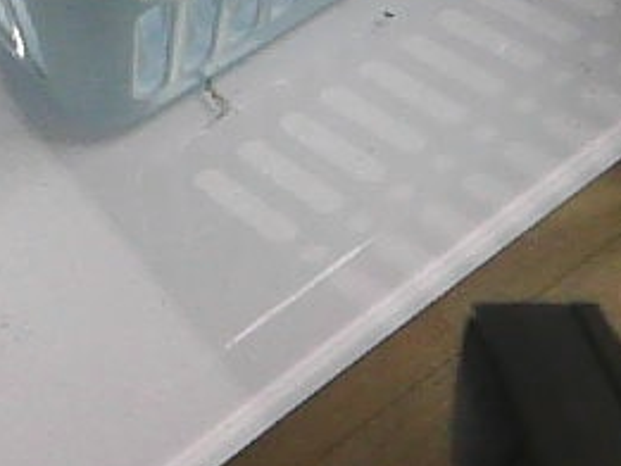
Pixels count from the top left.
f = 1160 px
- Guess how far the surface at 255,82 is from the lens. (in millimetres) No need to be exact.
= 418
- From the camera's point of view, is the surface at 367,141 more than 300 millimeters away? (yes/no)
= yes
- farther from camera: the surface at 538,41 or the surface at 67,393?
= surface at 538,41
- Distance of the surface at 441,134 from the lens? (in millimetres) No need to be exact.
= 416
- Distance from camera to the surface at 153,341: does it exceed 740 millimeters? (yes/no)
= no
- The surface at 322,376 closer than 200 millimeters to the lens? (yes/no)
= no
